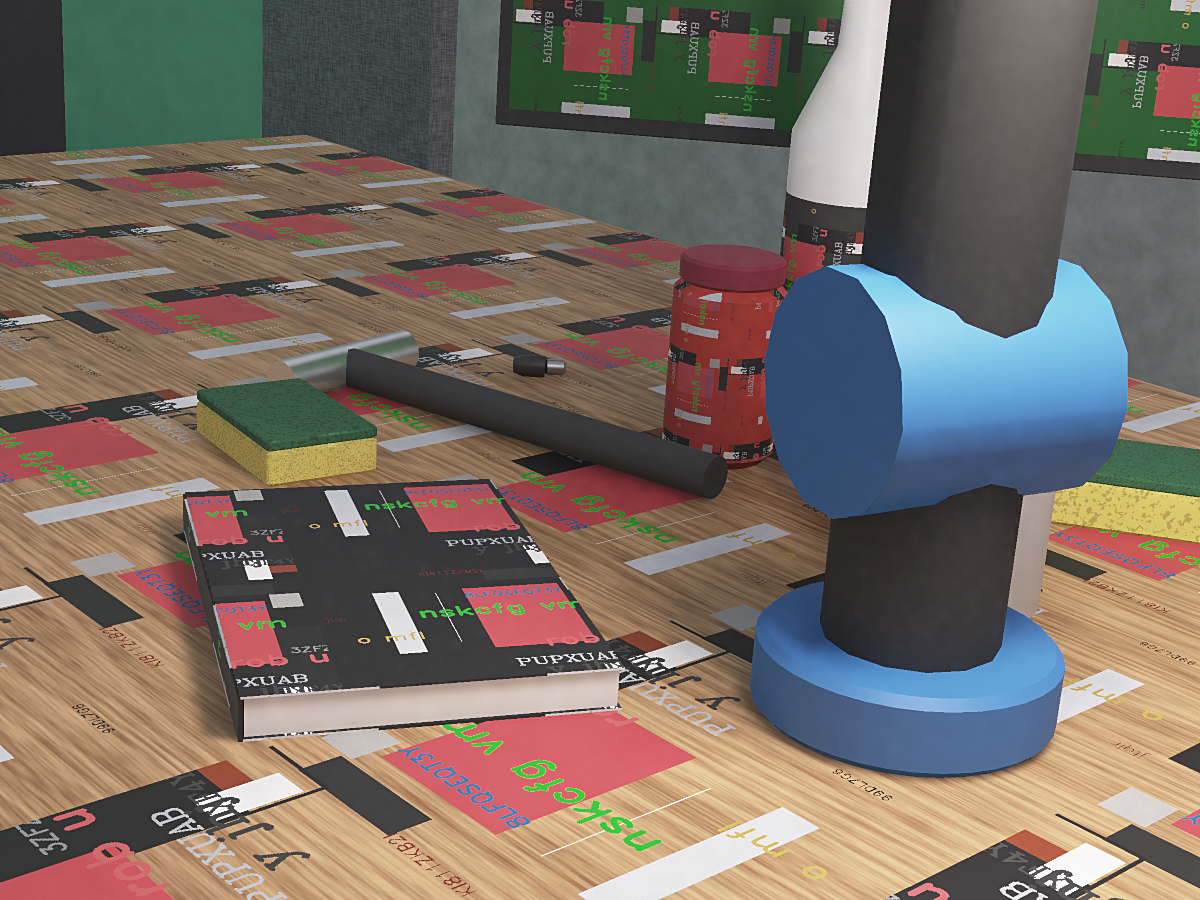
Depth order question: does the point at [988, 314] come after the jar at [722, 351] going away from the camera? Write 1 for yes and 0 for no.
0
Give me the range from the camera to the plug at [538, 366]. In centimeters, please.
Approx. 122.8 centimetres.
Please tell me the depth of the book at [387, 610] as seen from the camera. In centimeters, please.
Approx. 81.6 centimetres.
Find the distance between the jar at [722, 351] and the book at [387, 610]. In centimeters, please.
Approx. 31.4 centimetres.
Hey, which is nearer the camera, the point at [75, 379] or the point at [445, 498]?
The point at [445, 498].
The point at [1025, 588] and the point at [254, 231]: how much farther off is the second one in centimeters?
Approx. 70.7 centimetres.
For this image, determine the depth of the sponge at [286, 431]. In centimeters, please.
Approx. 101.6 centimetres.
